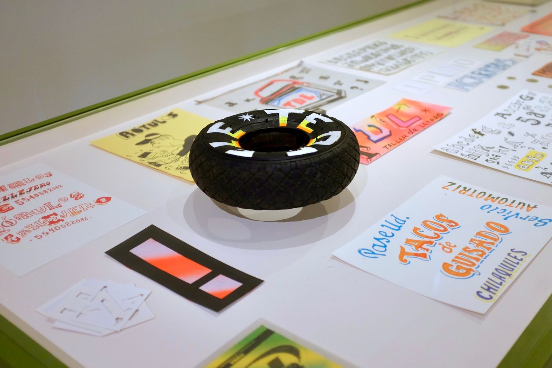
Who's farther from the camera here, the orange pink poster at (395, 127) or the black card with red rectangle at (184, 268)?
the orange pink poster

